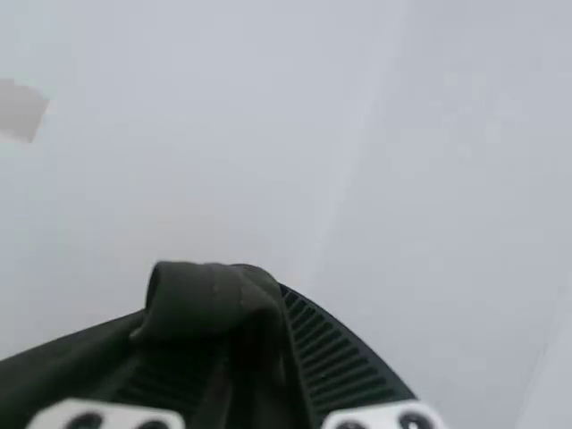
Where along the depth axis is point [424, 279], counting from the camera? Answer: ~25.1 inches.
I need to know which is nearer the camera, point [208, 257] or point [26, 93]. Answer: Point [26, 93].
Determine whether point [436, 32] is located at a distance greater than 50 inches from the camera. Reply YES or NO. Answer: NO.
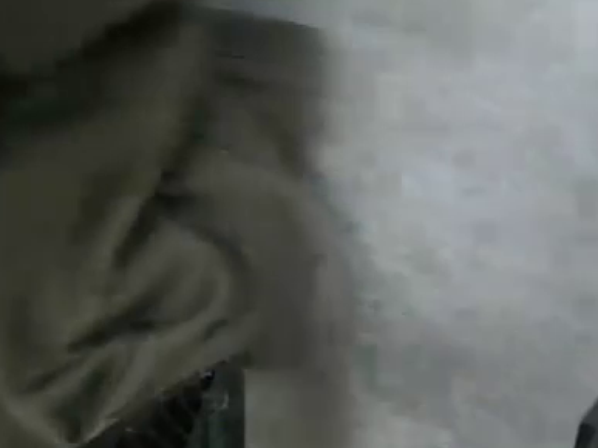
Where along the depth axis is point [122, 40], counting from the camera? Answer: ~7.2 inches.
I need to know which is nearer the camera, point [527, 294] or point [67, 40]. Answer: Point [67, 40].
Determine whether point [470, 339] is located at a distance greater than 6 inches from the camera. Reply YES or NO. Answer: YES.
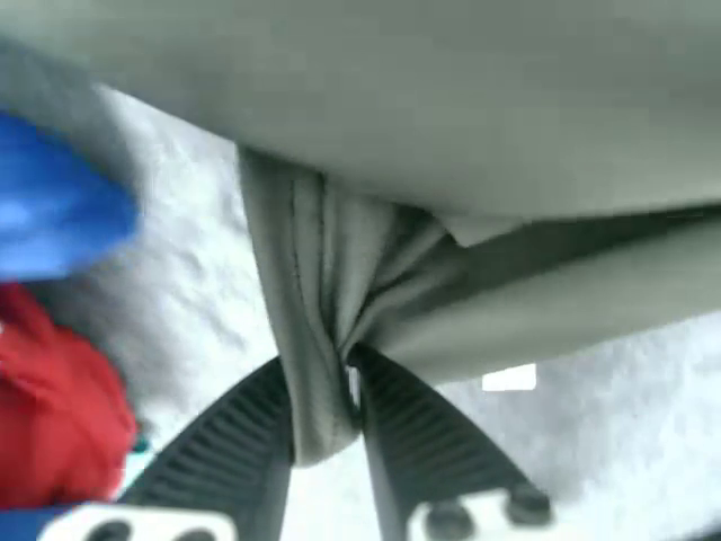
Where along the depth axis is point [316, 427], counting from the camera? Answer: ~4.6 inches.
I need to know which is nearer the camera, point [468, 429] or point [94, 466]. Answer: Point [468, 429].
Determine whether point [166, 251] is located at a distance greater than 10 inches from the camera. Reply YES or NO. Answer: NO.
